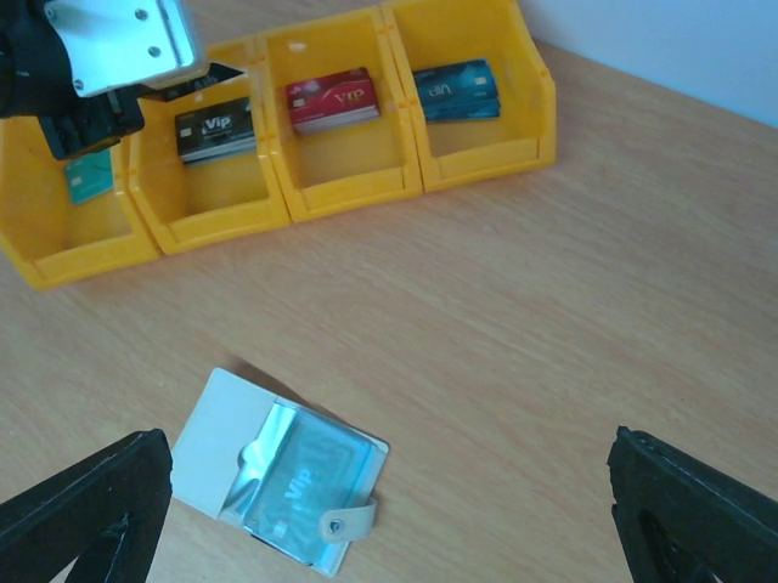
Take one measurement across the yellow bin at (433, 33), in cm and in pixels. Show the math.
Actual size: about 11.9 cm
Edges: (407, 98), (545, 65)
Size in the image = sqrt((545 - 407)^2 + (98 - 65)^2) = 142 px
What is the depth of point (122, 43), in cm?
27.1
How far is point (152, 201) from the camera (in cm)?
41.2
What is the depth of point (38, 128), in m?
0.473
